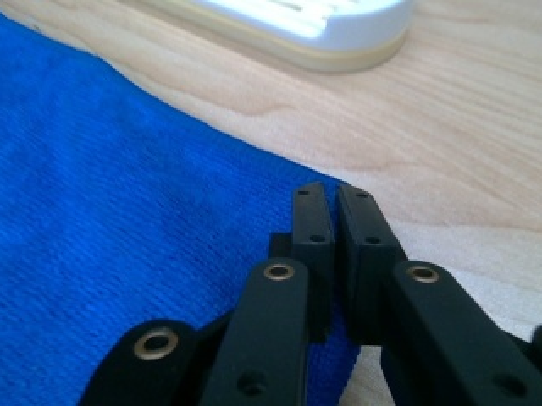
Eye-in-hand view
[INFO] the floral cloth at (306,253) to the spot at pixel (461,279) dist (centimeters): Not in view
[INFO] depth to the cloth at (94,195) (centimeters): 13.2
